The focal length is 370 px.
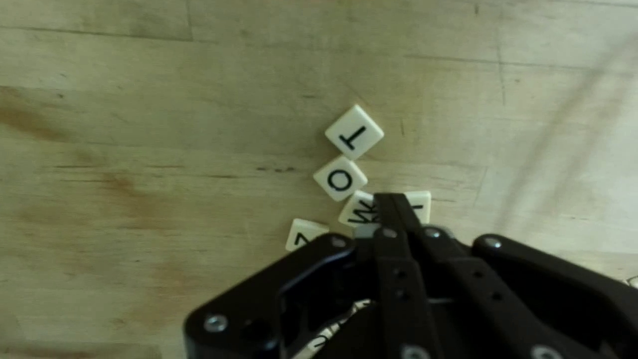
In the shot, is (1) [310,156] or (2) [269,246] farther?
(2) [269,246]

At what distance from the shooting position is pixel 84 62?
0.144 metres

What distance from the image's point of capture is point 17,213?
18.0 cm

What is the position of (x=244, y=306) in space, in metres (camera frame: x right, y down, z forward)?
(-0.019, 0.031, 0.091)

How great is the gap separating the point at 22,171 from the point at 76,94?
0.052 metres

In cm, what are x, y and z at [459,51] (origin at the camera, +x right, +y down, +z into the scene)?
(5.4, -5.1, 14.3)

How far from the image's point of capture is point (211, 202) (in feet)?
0.583

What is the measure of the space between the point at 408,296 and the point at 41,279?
21.2cm

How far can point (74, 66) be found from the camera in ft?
0.476

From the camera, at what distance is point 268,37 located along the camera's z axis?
140 millimetres

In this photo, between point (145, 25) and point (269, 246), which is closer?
point (145, 25)

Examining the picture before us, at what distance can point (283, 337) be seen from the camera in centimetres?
9.2

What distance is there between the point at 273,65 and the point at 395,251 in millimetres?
85

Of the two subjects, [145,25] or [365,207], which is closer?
[145,25]

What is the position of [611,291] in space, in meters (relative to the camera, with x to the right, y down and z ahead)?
(0.076, 0.029, 0.096)

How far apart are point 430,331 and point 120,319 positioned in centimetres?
21.1

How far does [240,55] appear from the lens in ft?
0.470

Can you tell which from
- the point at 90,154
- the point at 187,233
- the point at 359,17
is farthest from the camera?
the point at 187,233

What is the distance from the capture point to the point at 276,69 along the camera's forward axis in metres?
0.146

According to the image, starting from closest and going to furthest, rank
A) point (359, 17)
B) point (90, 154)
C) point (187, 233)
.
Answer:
point (359, 17)
point (90, 154)
point (187, 233)

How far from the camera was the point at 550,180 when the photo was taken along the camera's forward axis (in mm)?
172

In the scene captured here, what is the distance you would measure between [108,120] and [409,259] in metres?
0.136

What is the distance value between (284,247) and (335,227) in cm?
2.9
